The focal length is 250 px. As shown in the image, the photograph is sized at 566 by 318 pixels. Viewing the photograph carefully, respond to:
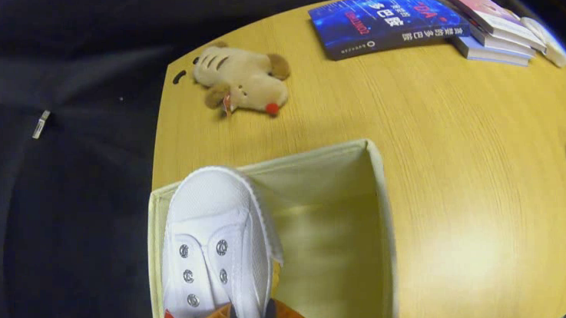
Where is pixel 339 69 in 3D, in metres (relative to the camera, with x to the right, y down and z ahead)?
(0.095, -0.174, 0.393)

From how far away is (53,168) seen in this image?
0.52 m

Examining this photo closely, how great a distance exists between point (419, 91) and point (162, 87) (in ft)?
2.47

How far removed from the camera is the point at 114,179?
68.8 cm

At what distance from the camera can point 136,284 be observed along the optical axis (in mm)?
589

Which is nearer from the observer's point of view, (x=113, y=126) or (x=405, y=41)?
(x=405, y=41)

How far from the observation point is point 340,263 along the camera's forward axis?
280 millimetres

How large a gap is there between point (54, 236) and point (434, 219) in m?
0.85

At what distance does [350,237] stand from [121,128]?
0.82m

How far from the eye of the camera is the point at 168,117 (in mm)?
529

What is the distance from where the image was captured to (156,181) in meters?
0.47

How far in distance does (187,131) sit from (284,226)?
30.0 cm

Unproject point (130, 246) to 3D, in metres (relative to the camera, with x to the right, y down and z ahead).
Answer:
(-0.478, 0.295, 0.638)

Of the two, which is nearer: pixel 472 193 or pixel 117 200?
pixel 472 193

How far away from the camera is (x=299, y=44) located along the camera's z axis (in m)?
0.45

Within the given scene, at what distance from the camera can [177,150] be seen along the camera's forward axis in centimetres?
47.3

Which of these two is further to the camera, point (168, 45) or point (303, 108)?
point (168, 45)
